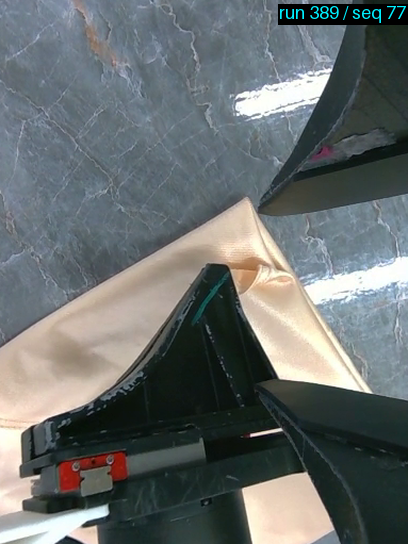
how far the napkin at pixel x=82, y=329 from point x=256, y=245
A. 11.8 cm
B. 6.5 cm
A.
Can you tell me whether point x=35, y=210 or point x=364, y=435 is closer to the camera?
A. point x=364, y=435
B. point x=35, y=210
A.
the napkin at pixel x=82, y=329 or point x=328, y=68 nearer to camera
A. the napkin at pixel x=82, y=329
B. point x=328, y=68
B.
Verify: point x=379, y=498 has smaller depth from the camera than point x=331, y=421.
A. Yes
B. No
A.
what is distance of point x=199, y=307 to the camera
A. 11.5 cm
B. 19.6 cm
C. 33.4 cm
B.
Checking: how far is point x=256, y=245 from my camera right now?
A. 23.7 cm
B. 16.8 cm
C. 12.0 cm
A.
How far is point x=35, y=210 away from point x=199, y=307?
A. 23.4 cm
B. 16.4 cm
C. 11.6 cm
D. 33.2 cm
C.
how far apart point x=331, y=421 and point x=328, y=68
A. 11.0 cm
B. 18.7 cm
B.
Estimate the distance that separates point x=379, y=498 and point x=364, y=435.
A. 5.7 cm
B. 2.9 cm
B.
